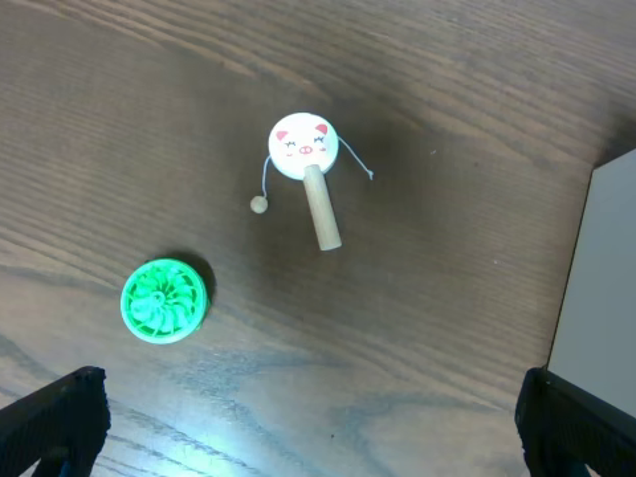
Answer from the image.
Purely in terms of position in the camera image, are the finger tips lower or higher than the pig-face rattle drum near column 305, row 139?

Lower.

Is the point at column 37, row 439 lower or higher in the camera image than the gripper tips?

Lower.

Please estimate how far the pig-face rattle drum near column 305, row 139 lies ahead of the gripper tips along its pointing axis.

Around 23 cm.

